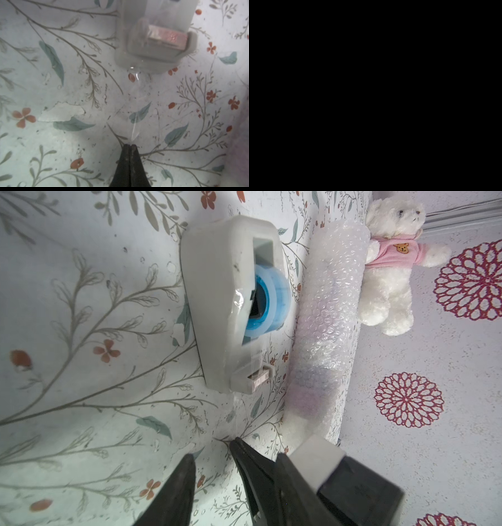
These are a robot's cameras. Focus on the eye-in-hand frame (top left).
So how far away from us is the surface at (248, 9) in this picture?
116mm.

Depth of the surface at (9, 42) from the viewer?
82mm.

Compute the depth of the surface at (107, 164) in camera coordinates.
98mm.

For this image, determine the depth of the surface at (101, 75).
93mm.

whats closer to the camera the surface at (129, 179) or the surface at (74, 93)
The surface at (129, 179).

How far back from the lens is the surface at (156, 75)?
101mm.

Next, the distance between the surface at (107, 164) and the surface at (101, 75).
76mm.

